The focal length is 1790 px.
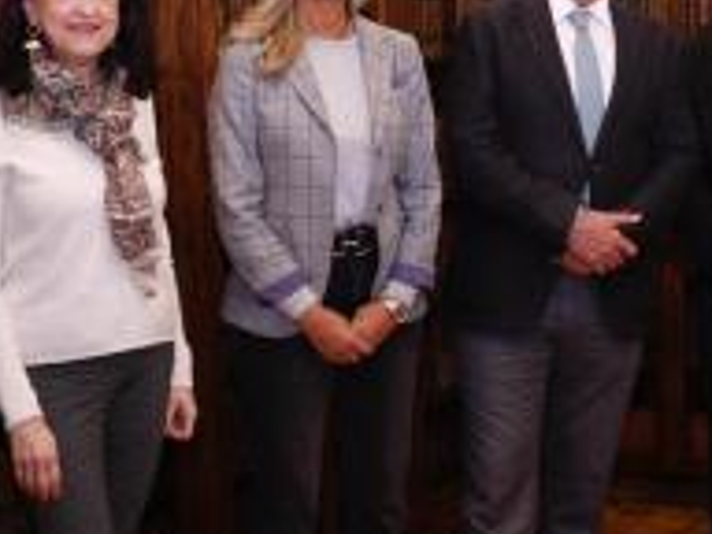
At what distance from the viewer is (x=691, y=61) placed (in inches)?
159

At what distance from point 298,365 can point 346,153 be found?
43cm

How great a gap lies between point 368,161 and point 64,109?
72 centimetres

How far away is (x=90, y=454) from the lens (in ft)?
10.4

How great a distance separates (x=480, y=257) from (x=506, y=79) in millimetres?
386

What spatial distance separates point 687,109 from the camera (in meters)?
3.95

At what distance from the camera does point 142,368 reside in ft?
10.7

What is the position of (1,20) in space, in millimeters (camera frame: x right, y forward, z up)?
(-580, 3153, 411)

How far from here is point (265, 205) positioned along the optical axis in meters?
3.60

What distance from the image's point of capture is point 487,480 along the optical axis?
3848mm

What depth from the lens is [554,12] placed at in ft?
12.6

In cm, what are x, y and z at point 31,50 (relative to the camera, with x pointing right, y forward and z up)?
(-53, 314, 36)

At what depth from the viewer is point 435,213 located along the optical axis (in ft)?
12.3

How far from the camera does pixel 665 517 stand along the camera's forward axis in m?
5.66

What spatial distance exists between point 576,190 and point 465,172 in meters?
0.24

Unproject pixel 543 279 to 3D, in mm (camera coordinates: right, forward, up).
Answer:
(399, 3823, -27)
